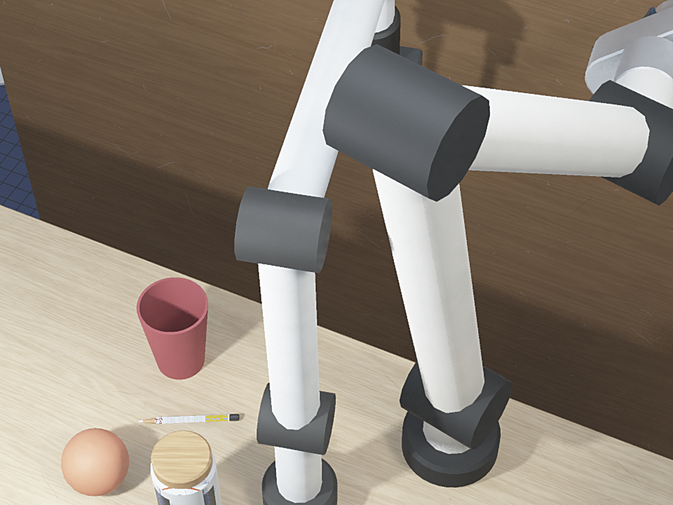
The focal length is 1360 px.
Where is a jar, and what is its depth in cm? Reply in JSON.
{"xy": [184, 470], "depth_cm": 124.7}
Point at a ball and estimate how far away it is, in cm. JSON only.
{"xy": [94, 461], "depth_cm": 131.3}
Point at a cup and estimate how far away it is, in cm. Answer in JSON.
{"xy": [172, 315], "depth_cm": 144.4}
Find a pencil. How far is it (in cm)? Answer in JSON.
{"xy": [193, 419], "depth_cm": 140.8}
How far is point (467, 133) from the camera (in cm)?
87.5
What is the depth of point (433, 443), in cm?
135.0
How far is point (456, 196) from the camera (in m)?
0.95
